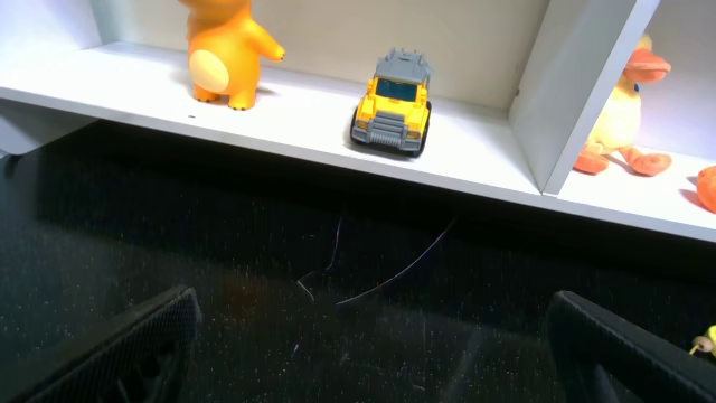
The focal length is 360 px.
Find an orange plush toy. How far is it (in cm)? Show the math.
Position in the image: (229, 39)
Opposite edges: (190, 58), (278, 45)
Span in pixels = √((278 - 190)² + (58 - 45)²) = 89 px
Physical span ≈ 7.8 cm
Distance from the camera = focal length × physical span / span in pixels = 360 × 7.8 / 89 = 31.6 cm
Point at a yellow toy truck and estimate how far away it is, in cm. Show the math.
Position in the image: (392, 116)
Opposite edges: (367, 93), (431, 108)
Span in pixels = √((431 - 367)² + (108 - 93)²) = 66 px
Physical span ≈ 5.4 cm
Distance from the camera = focal length × physical span / span in pixels = 360 × 5.4 / 66 = 29.5 cm
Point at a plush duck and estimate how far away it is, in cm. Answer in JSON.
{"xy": [615, 130], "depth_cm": 32.7}
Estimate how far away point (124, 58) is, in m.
0.433
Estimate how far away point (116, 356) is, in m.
0.070
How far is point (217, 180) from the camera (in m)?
0.418
